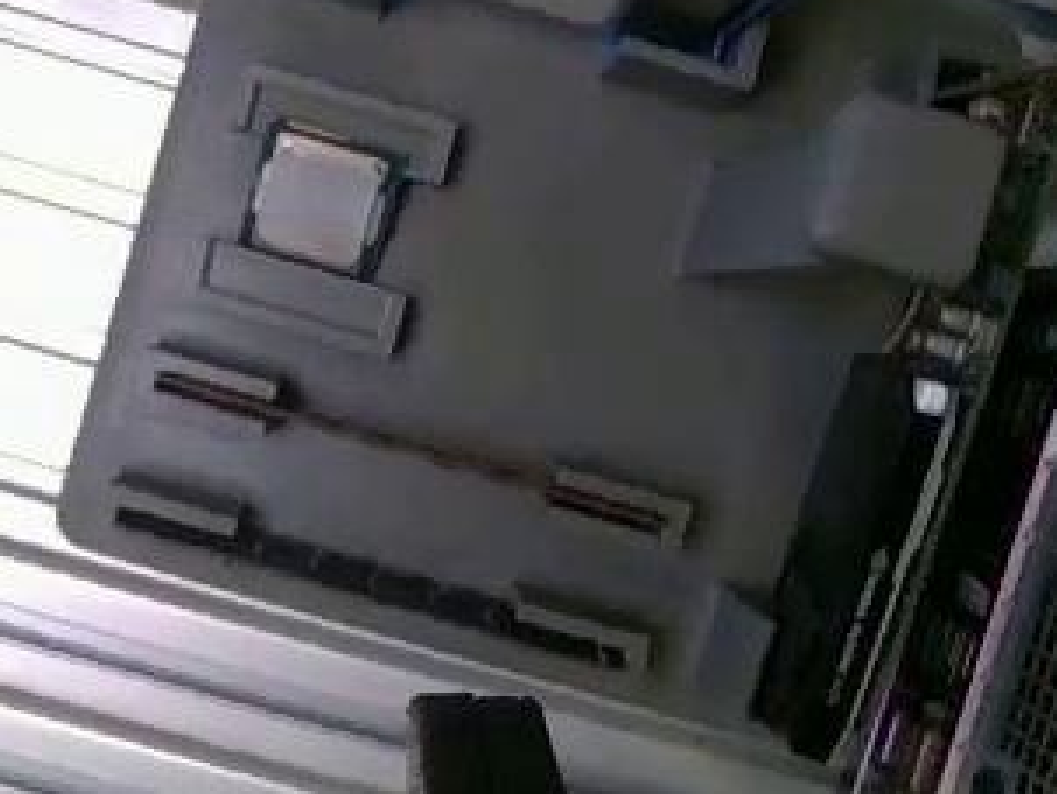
Would it be a mistake to describe the gray fixture as being to the left of the small square chip at 320,201 in this photo?
A. no B. yes
B
Would a block dropped immediately to the image-right of the small square chip at 320,201 crowd the space between the small square chip at 320,201 and the gray fixture?
A. yes B. no
A
